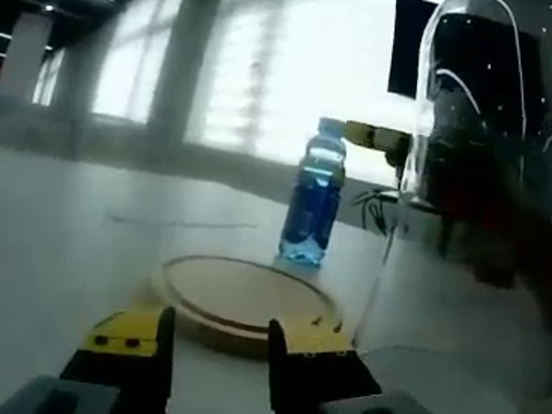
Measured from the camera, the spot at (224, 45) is 216 cm away.
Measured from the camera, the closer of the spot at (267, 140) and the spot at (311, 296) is the spot at (311, 296).
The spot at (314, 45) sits 167 cm from the camera.
